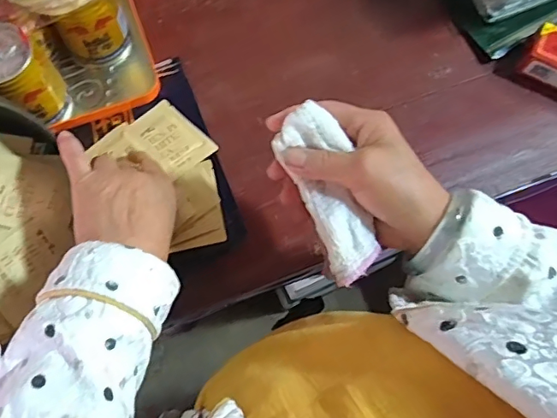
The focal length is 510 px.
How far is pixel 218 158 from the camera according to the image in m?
0.467

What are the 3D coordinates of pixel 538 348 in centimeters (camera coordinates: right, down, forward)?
(10.6, 5.7, 21.3)

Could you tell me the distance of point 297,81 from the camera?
0.498m

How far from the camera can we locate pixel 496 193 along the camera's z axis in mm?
483

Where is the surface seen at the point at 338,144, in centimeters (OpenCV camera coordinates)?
(3.9, -4.2, 33.4)

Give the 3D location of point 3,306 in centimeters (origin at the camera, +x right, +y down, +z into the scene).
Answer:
(-21.6, 7.7, 39.1)

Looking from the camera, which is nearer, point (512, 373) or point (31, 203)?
point (512, 373)

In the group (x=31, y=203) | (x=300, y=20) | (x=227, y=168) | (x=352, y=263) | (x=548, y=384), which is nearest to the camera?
(x=548, y=384)

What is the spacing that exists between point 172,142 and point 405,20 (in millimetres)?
260

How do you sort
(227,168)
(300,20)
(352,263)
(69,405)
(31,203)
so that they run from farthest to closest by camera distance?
(300,20)
(227,168)
(31,203)
(352,263)
(69,405)

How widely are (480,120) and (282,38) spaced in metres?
0.208

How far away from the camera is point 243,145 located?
0.474 meters

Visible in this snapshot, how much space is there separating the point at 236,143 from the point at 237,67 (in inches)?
3.37

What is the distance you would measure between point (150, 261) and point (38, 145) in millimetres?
188

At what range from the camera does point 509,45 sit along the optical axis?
0.493 m

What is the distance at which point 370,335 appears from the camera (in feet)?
0.951

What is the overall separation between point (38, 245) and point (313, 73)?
11.68 inches

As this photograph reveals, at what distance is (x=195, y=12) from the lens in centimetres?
52.2

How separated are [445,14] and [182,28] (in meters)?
0.262

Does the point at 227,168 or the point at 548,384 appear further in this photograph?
the point at 227,168

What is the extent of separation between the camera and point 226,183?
1.499ft

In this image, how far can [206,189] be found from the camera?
0.448m

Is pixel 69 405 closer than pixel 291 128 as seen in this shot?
Yes
